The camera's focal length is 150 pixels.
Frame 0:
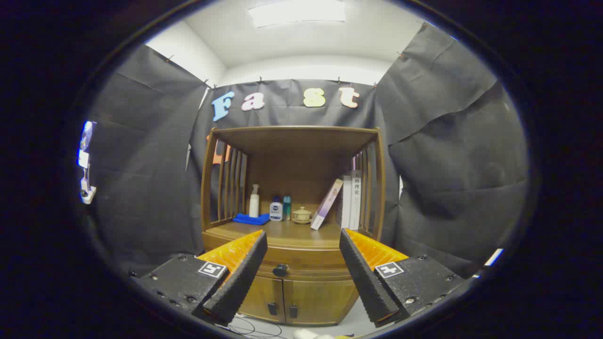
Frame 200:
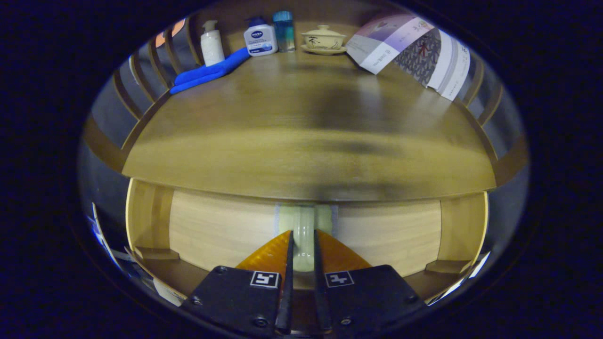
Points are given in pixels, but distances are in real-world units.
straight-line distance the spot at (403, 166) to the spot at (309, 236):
4.2 inches.
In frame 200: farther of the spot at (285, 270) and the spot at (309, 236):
The spot at (309, 236).
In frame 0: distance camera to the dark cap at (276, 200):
27.7 inches.
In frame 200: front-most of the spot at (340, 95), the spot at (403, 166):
The spot at (403, 166).
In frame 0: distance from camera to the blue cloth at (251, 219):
23.2 inches.
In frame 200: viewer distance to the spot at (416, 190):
3.3 inches.
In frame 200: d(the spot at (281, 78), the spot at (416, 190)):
7.4 inches.
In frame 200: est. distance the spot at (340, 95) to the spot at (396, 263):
10.3 inches.
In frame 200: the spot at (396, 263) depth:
6.0 inches.
